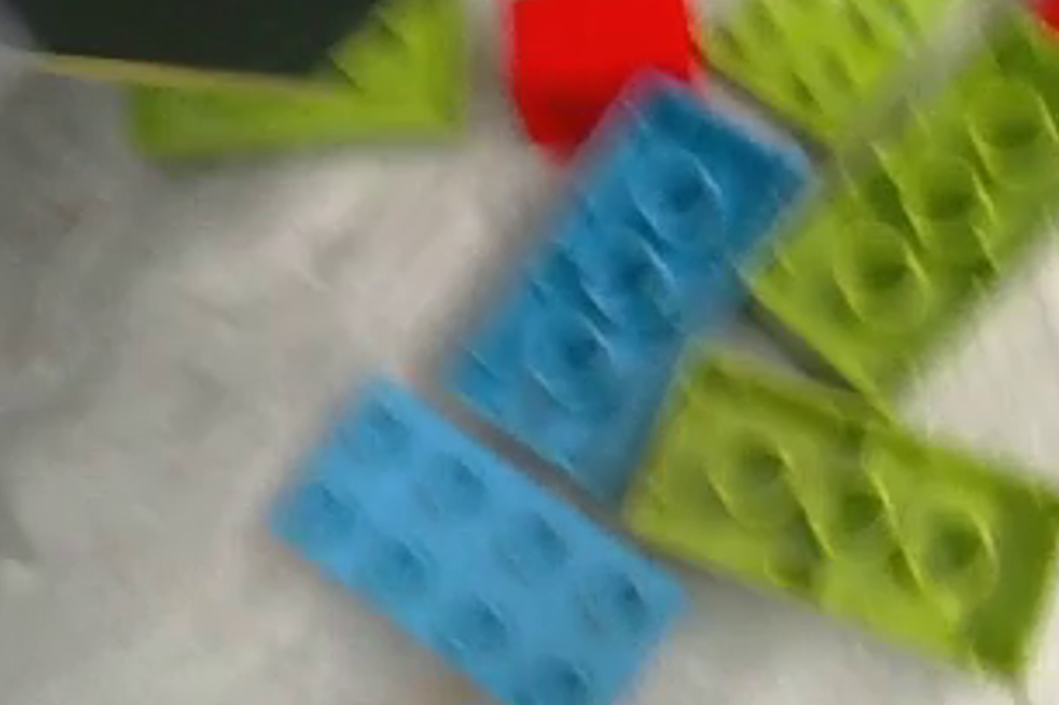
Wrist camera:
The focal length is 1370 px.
The estimated depth of the light blue brick from the camera is 9 in.
